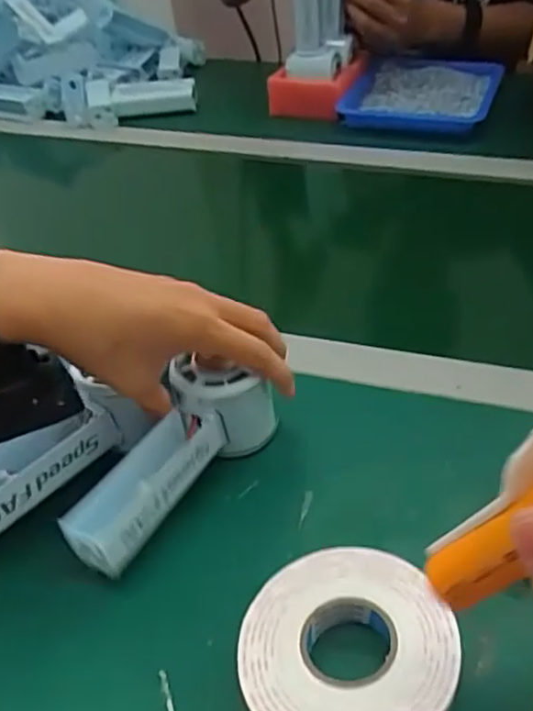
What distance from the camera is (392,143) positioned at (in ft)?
2.50

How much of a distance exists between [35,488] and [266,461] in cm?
13.0

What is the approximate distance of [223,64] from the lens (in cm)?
107.4

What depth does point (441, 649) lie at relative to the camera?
26.9cm

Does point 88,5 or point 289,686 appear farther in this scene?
point 88,5

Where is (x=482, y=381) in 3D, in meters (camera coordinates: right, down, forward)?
(0.144, 0.017, 0.422)

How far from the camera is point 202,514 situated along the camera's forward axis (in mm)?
375

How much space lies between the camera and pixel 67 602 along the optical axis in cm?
34.3

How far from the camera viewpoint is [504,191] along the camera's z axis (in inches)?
39.64

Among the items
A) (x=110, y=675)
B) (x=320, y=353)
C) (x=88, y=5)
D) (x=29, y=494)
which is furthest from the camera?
(x=88, y=5)

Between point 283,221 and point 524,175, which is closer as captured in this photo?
point 524,175

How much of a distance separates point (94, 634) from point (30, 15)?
0.86 m

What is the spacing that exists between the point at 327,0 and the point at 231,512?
73.9cm

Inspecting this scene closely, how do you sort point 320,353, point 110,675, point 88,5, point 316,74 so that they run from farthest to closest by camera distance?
point 88,5, point 316,74, point 320,353, point 110,675

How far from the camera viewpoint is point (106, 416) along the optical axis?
391mm

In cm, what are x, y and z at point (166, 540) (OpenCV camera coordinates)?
(-5.5, 10.5, 36.5)

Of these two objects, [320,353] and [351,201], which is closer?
[320,353]

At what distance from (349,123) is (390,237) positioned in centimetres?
40.6

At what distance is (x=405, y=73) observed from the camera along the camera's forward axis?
0.89m

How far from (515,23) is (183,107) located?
47.9 centimetres

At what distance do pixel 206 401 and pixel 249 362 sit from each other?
3.4cm

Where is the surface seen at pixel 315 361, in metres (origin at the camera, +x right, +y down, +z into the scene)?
(0.037, 0.006, 0.481)

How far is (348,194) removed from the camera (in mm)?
1094
